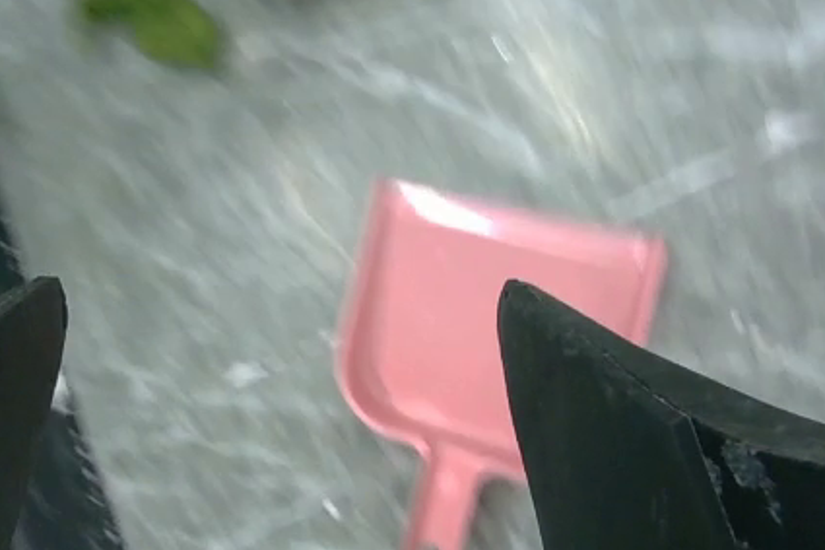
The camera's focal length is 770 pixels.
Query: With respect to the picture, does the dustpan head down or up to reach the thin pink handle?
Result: down
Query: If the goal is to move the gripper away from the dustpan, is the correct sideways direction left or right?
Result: left
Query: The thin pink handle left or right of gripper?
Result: right
